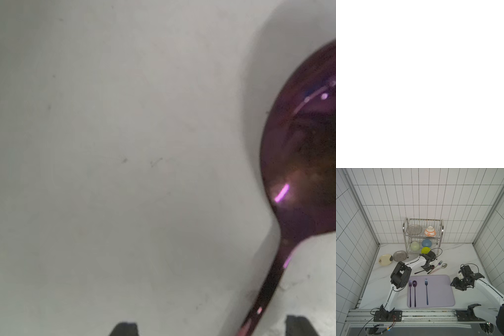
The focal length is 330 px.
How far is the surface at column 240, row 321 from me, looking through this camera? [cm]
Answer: 10.5
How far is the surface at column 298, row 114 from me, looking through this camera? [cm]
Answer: 7.4
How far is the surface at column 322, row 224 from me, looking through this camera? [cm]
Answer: 8.2
